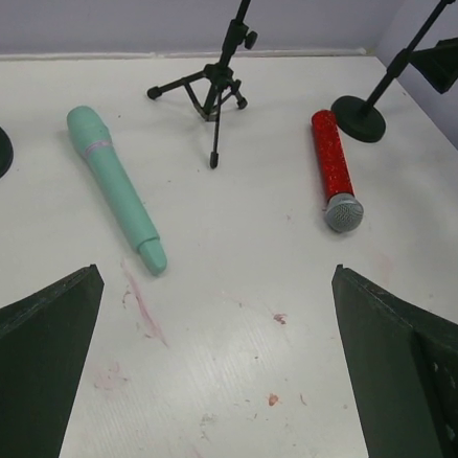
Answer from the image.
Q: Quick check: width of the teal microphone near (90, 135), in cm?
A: Roughly 3.3 centimetres
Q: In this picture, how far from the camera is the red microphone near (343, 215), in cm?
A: Roughly 55.8 centimetres
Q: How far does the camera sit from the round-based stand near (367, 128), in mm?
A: Roughly 737 millimetres
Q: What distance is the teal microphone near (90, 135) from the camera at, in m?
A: Roughly 0.489 metres
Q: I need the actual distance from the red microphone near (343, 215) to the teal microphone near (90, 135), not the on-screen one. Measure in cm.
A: Roughly 34.2 centimetres
